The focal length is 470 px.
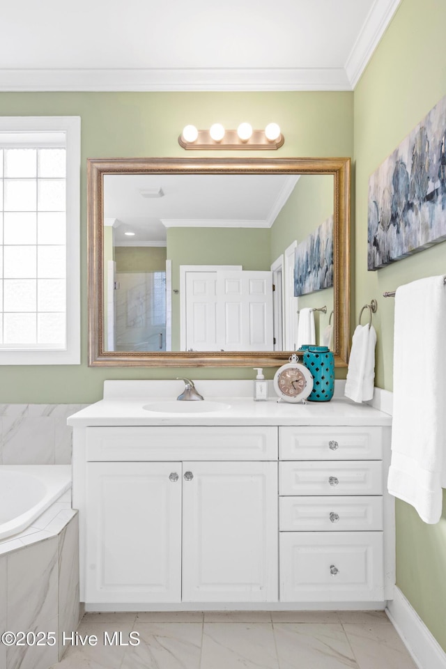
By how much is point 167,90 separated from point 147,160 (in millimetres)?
383

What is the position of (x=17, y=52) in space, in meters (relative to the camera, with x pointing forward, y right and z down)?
(2.24, -0.98, -1.35)

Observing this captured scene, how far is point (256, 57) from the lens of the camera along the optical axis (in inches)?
89.7

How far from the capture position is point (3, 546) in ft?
5.05

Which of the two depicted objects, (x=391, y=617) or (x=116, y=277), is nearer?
(x=391, y=617)

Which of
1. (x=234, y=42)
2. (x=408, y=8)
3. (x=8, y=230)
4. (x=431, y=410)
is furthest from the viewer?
(x=8, y=230)

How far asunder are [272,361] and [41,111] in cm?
178

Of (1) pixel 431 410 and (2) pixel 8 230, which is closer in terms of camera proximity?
(1) pixel 431 410

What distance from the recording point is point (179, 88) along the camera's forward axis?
2.42 m

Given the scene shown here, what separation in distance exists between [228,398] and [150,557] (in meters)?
0.85

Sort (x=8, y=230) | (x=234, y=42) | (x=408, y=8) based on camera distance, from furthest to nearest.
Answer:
(x=8, y=230)
(x=234, y=42)
(x=408, y=8)

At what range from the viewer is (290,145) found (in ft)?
8.04

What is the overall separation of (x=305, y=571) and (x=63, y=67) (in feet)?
8.58

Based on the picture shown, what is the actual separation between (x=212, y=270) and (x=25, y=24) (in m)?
1.35

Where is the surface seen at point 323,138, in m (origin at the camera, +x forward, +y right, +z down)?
(2.45, 0.53, -1.03)

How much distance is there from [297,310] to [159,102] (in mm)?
1301

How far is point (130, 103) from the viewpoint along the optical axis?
2441mm

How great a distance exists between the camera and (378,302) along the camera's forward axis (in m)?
2.12

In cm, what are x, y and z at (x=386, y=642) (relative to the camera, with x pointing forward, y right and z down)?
(177, 62, 117)

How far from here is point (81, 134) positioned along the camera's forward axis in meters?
2.44

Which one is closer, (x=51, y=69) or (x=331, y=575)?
(x=331, y=575)

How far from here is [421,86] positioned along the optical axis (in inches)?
64.4

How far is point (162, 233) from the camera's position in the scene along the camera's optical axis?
2.40 m
